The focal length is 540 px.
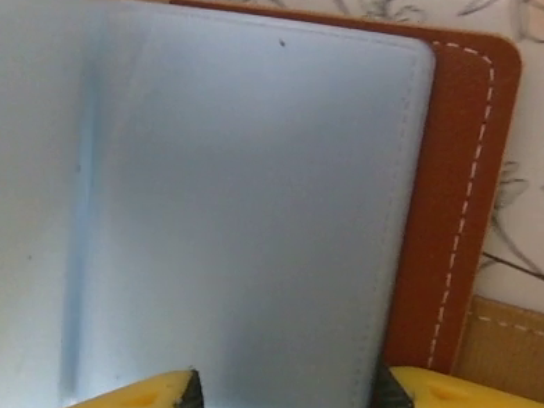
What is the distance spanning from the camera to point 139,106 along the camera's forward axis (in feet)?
0.33

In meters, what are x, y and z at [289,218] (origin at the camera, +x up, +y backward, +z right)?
(-0.002, -0.094, 0.003)

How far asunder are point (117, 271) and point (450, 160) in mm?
67

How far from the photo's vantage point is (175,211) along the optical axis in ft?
0.33

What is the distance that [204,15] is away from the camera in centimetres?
9.3

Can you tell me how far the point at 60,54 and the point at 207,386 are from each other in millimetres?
67

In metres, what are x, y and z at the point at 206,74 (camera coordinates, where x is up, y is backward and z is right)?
(0.023, -0.094, -0.011)

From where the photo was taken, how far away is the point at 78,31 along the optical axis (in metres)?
0.10

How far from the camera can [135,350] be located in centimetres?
11.1

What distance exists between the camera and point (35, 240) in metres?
0.10

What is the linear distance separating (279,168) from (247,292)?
0.078 ft

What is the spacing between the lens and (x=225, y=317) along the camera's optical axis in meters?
0.10

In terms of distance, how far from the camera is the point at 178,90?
0.10 metres

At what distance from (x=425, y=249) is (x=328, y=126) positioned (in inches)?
1.02

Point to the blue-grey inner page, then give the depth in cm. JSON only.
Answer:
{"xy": [243, 215], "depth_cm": 9.7}
